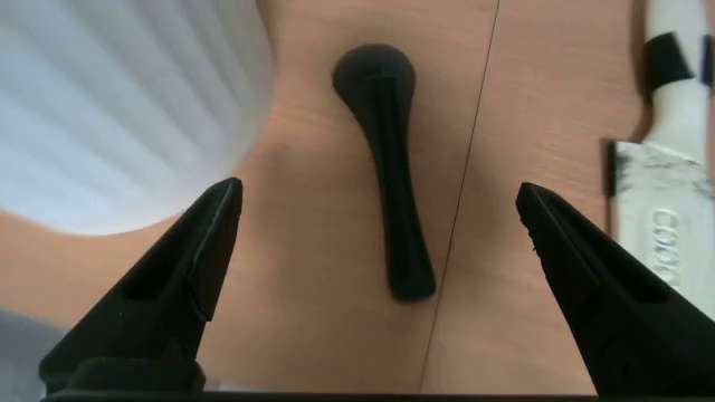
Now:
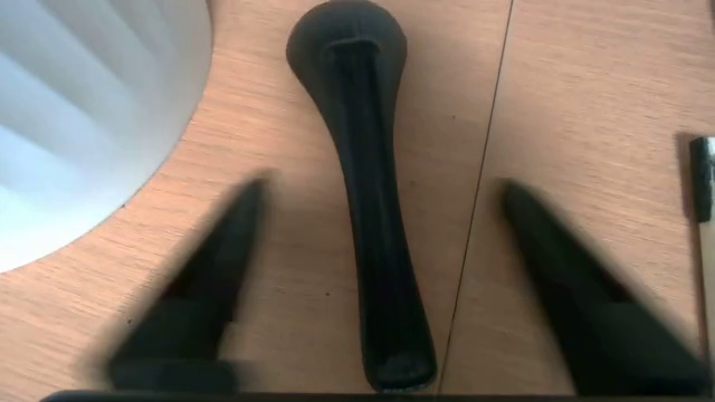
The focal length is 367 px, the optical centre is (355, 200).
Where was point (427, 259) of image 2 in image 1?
[430, 221]
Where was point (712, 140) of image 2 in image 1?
[619, 143]
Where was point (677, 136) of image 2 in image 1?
[600, 141]
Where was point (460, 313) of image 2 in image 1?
[452, 256]
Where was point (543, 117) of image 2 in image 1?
[510, 127]
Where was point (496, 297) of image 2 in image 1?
[476, 246]
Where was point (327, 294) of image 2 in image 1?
[364, 243]
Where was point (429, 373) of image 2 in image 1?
[432, 289]
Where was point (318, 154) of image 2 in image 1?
[355, 151]
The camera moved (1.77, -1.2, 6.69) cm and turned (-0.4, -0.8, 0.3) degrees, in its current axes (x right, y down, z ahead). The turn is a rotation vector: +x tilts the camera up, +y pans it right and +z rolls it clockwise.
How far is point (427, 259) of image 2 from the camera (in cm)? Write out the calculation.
In image 1: (430, 221)
Lens distortion: small
Corrected for the turn = (430, 221) rotated by (0.4, 0.8, -0.3) degrees = (435, 218)
Disparity in y = 218 - 259 = -41 px
Pixels from centre = 218 - 200 = 18 px
Depth = (focal length × move down - pixels from centre × move ahead) / disparity = (367 × (-1.2) - 18 × 6.69) / (-41) = (-440.4 - 120.42) / (-41) = -560.82 / (-41) = 13.7 cm
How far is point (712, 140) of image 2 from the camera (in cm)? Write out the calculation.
In image 1: (619, 143)
Lens distortion: small
Corrected for the turn = (619, 143) rotated by (0.4, 0.8, -0.3) degrees = (627, 138)
Disparity in x = 627 - 712 = -85 px
Pixels from centre = 627 - 355 = 272 px
Depth = (focal length × move right - pixels from centre × move ahead) / disparity = (367 × 1.77 - 272 × 6.69) / (-85) = (649.59 - 1819.68) / (-85) = -1170.09 / (-85) = 13.8 cm
